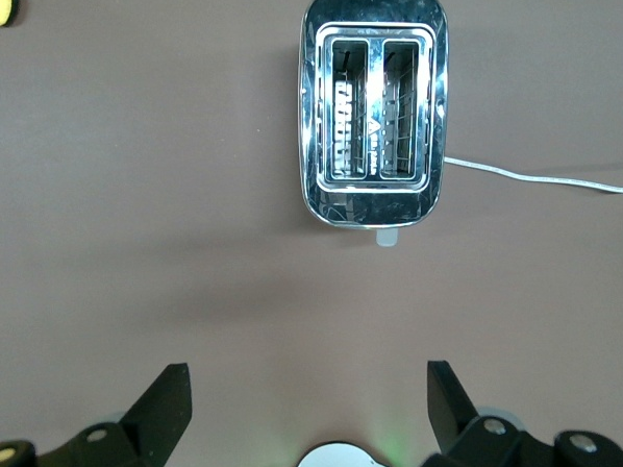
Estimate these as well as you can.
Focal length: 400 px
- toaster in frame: True
